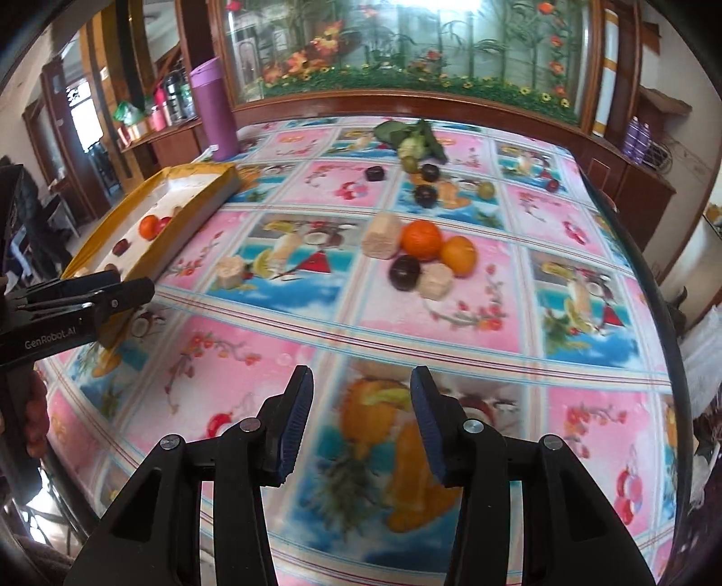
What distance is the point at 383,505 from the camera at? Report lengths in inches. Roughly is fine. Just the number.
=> 5
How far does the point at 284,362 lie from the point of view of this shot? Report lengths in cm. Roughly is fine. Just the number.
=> 18
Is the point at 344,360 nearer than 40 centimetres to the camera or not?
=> Yep.
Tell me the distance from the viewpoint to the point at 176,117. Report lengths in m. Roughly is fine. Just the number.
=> 1.19
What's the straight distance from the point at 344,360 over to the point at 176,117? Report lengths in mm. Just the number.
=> 1952
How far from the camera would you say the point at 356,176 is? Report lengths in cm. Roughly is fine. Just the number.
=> 35
